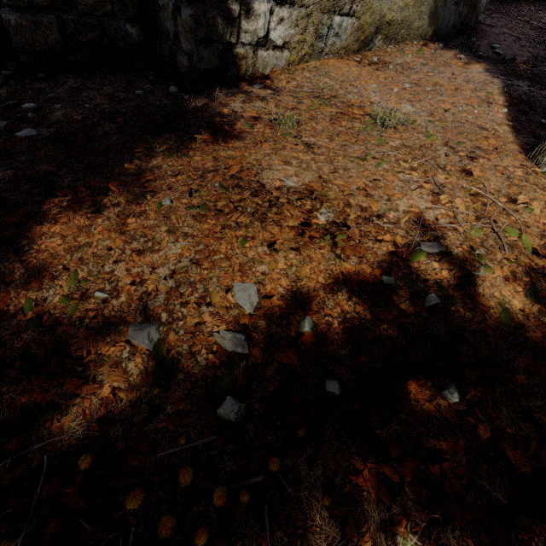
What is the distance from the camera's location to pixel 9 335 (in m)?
1.21

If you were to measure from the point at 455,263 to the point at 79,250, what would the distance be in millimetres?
2076

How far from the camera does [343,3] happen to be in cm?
352

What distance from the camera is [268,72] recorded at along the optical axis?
357 centimetres

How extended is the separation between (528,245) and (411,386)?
1.23 metres

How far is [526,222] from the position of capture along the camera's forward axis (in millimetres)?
1797

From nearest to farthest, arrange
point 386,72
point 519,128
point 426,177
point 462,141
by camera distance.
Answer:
point 426,177 < point 462,141 < point 519,128 < point 386,72

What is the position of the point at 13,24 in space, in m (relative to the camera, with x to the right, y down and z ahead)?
(-2.58, -2.47, 2.71)

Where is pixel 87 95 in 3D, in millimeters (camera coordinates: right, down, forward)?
(-1880, -1802, 2766)

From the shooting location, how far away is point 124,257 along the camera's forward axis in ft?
4.74

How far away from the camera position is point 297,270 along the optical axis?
1492 mm

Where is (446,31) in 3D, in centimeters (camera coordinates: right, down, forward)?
(318, -443, 500)

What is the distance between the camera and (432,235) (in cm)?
167

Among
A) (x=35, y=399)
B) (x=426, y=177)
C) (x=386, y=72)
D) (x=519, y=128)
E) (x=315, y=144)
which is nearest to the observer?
(x=35, y=399)

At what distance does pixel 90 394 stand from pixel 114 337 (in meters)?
0.23

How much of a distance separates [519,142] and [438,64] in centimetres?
263

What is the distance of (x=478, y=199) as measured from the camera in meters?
1.95

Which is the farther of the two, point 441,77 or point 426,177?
point 441,77

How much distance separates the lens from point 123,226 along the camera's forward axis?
62.4 inches

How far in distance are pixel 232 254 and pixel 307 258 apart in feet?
1.39

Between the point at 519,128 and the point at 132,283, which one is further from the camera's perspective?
the point at 519,128

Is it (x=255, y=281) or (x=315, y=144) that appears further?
(x=315, y=144)

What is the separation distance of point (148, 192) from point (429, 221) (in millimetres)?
1837
